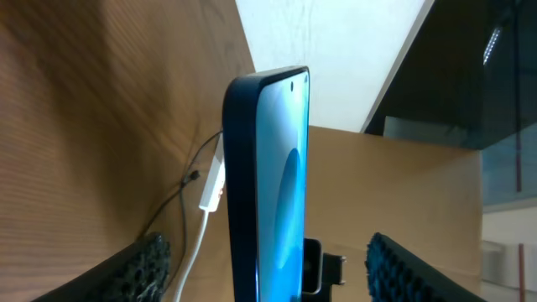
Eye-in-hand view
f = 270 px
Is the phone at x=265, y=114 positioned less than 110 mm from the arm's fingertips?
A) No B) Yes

B

